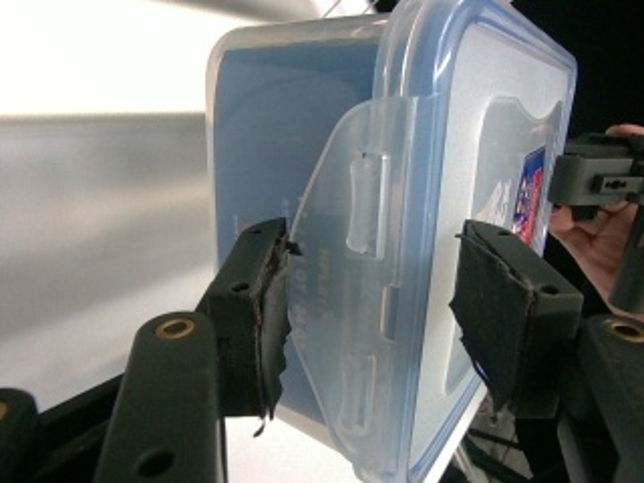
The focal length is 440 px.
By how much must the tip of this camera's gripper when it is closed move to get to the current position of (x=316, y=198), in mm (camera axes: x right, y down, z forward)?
(-14, -19, 4)

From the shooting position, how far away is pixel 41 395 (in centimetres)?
16.1

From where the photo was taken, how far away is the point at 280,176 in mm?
137

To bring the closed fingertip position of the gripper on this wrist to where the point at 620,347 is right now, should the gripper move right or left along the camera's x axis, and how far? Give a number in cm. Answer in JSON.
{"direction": "right", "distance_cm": 3.1}

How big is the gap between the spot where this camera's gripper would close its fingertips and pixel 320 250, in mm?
15

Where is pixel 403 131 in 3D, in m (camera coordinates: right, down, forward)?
(0.017, -0.023, 0.092)

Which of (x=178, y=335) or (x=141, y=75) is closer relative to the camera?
(x=178, y=335)

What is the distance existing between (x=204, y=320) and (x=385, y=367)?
0.174 ft

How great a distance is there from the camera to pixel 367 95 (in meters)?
0.105

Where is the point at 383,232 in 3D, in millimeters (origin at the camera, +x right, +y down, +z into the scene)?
(14, -2, 99)

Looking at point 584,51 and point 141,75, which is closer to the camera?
point 141,75

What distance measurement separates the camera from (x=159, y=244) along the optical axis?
0.218 m

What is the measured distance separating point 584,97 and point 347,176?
1.076 meters

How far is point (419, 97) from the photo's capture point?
9.0 cm

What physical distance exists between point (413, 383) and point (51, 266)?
0.153 meters

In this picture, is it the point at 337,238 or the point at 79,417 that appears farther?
the point at 337,238

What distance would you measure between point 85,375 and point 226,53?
133mm

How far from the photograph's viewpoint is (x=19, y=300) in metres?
0.168

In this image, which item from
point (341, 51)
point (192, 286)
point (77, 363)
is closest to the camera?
point (341, 51)

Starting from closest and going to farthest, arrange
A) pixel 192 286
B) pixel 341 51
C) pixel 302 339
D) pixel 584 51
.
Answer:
pixel 341 51 → pixel 302 339 → pixel 192 286 → pixel 584 51

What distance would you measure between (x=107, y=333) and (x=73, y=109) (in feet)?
0.339

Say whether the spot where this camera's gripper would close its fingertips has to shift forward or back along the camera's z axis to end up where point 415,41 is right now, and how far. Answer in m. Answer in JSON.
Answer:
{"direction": "back", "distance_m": 0.023}

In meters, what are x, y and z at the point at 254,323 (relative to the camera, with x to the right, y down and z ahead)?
(-0.012, 0.015, 0.079)

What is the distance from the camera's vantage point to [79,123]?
0.209 metres

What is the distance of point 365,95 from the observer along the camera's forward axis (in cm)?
10.5

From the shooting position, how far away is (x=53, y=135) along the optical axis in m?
0.202

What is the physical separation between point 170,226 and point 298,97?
0.130 m
